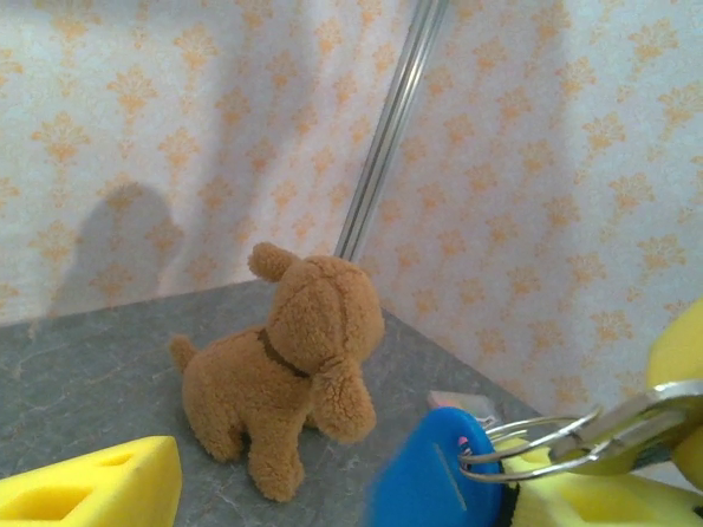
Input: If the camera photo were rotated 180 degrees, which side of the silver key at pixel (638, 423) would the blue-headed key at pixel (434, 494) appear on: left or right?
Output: right
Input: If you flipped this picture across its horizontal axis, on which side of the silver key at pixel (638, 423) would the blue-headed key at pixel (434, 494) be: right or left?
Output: left
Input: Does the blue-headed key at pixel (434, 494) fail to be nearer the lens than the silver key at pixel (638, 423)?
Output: yes
